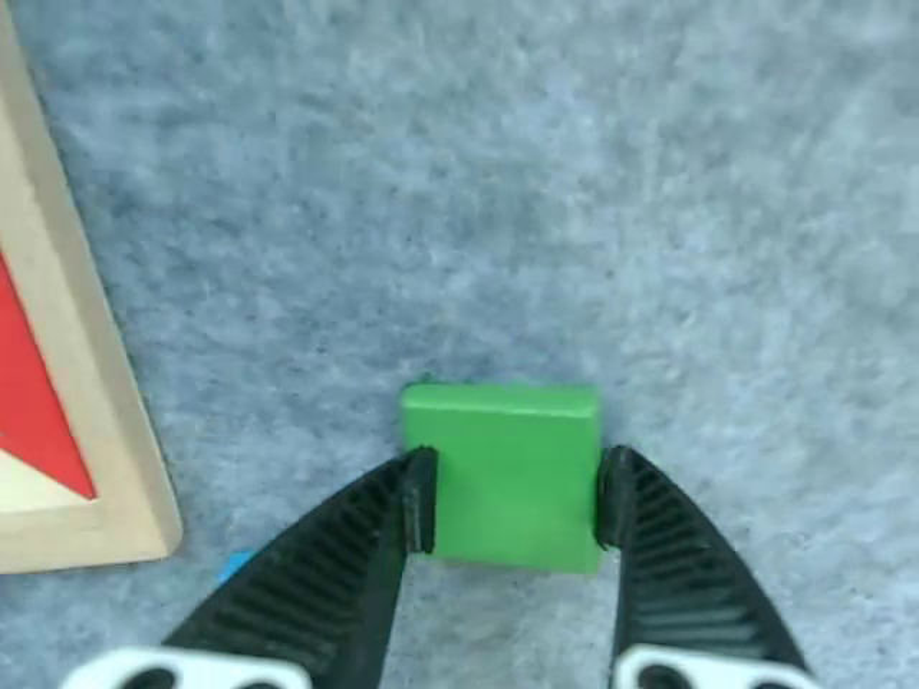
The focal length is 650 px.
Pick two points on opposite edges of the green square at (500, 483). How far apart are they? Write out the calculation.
True size ≈ 3.5 cm
Opposite edges: (499, 564), (502, 386)
Size in the image = √((502 − 499)² + (564 − 386)²) = 178 px
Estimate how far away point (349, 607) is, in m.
0.085
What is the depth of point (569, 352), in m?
0.117
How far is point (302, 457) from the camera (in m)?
0.128
